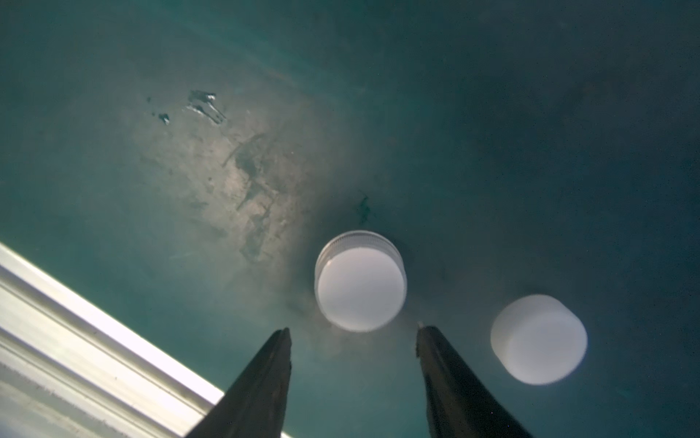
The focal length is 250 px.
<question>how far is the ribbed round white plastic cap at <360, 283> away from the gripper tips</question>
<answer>2.2 centimetres</answer>
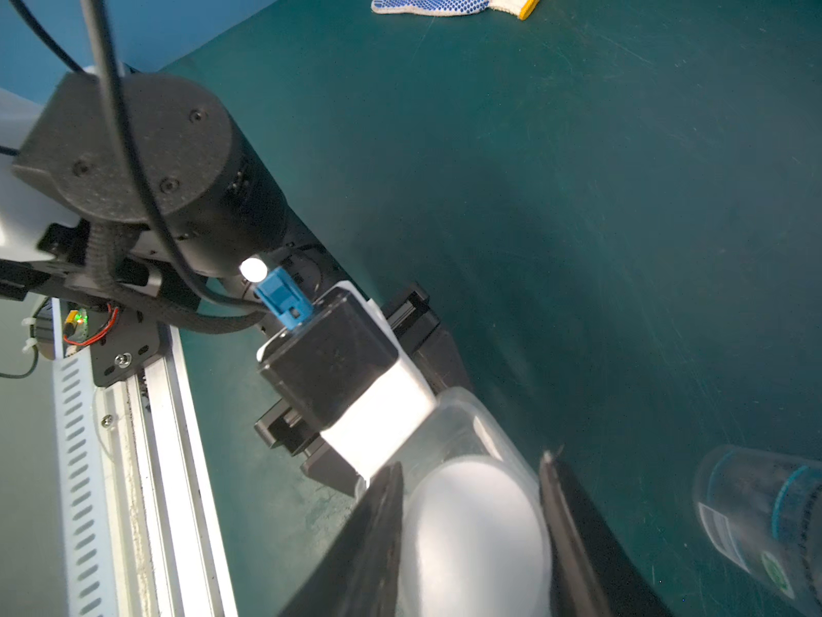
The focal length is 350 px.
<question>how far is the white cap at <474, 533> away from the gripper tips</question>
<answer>1.9 centimetres</answer>
